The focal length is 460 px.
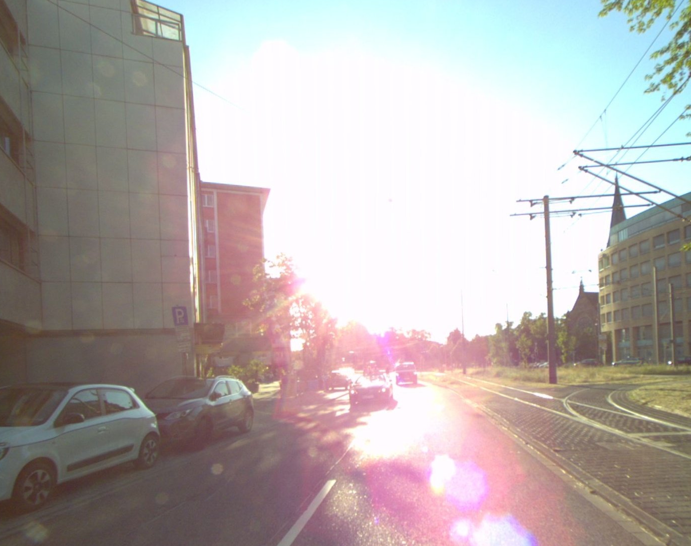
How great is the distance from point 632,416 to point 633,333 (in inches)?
2991

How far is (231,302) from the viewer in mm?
53213

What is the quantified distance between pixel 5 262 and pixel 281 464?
58.2 ft

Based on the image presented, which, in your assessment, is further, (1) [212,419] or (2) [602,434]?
(1) [212,419]

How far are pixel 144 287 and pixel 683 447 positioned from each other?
67.0ft

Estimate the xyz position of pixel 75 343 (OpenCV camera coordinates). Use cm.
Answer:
(-1097, 313, 2003)

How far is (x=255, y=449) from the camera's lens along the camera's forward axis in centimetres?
996

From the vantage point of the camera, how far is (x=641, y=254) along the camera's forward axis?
7328cm

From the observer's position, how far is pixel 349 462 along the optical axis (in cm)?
778

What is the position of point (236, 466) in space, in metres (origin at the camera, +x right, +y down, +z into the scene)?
(-2.00, 3.59, 8.21)

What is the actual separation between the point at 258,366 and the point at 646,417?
29723mm

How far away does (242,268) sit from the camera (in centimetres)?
5438

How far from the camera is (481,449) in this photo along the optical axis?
7981mm

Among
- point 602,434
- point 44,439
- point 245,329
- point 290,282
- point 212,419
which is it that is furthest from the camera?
point 245,329

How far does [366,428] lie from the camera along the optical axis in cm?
1225

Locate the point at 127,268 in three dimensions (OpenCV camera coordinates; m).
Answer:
(-9.49, 0.06, 22.05)

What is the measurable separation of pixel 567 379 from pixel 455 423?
1868 centimetres

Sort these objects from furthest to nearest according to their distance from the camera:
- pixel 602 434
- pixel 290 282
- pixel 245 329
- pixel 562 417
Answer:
pixel 245 329 > pixel 290 282 > pixel 562 417 > pixel 602 434

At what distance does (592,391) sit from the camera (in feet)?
61.4

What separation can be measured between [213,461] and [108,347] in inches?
524

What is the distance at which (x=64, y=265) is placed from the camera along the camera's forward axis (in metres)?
20.9

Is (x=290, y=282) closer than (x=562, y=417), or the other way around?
(x=562, y=417)

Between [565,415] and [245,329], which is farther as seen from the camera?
[245,329]
